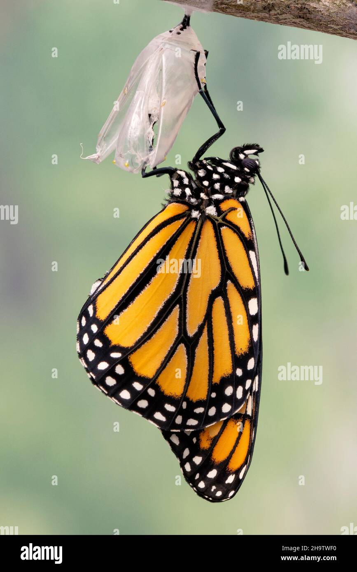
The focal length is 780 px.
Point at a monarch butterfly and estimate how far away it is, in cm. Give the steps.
Pixel: (189, 324)
Opposite edges: (194, 489), (203, 146)
Apparent size = √((203 − 194)² + (489 − 146)²) = 343 px
True size ≈ 5.1 cm
Distance = focal length × true size ÷ apparent size = 780 × 5.1 ÷ 343 = 11.6 cm
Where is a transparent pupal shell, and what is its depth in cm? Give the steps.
Pixel: (152, 102)
Opposite edges: (118, 166), (192, 29)
Apparent size = √((192 − 118)² + (166 − 29)²) = 156 px
True size ≈ 2.3 cm
Distance = focal length × true size ÷ apparent size = 780 × 2.3 ÷ 156 = 11.5 cm
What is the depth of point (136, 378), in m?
0.12
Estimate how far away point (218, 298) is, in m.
0.12
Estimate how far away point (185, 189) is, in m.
0.12
